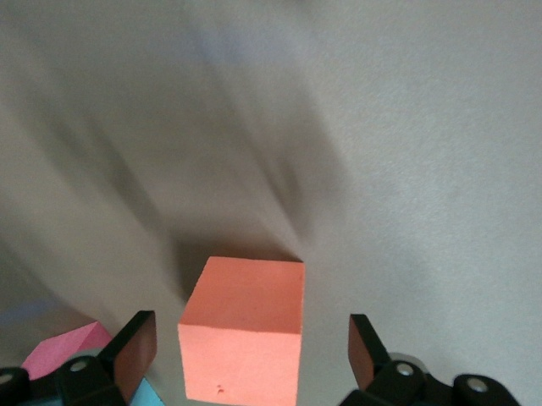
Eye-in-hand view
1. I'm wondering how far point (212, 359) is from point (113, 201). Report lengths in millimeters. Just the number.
110
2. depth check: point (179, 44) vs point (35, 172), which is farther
point (35, 172)
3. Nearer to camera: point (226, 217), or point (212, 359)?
point (212, 359)
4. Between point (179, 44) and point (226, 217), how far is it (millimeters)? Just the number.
96
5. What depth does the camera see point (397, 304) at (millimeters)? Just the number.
214
